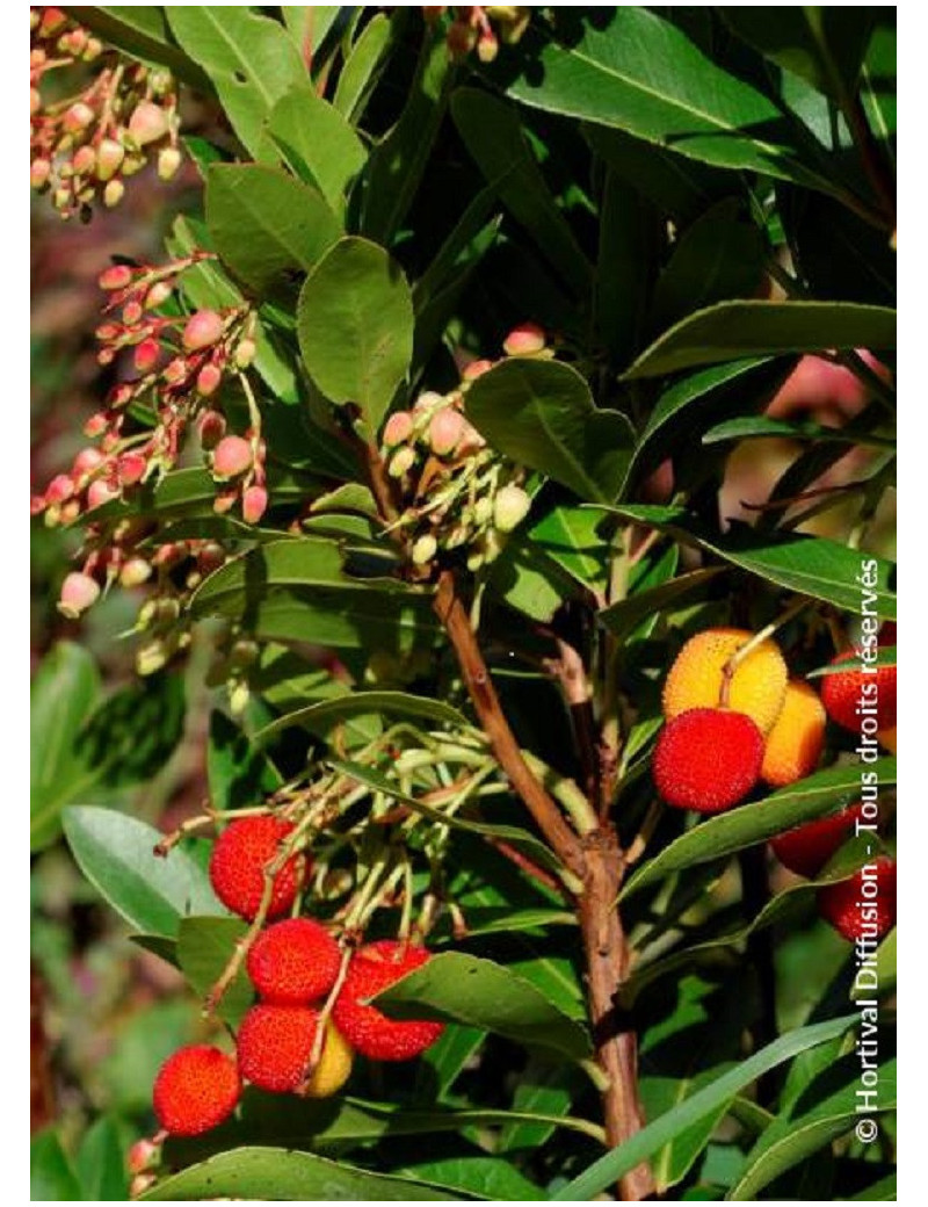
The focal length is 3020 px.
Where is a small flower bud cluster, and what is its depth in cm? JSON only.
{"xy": [169, 392], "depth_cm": 52.8}
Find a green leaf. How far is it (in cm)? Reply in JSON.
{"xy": [662, 95], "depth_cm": 51.6}
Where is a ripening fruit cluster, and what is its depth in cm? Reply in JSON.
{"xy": [289, 992], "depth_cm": 53.4}
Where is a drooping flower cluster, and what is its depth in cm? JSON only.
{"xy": [456, 471], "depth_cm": 52.8}
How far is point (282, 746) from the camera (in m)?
0.637
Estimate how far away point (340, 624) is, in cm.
56.4
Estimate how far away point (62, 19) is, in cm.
56.2
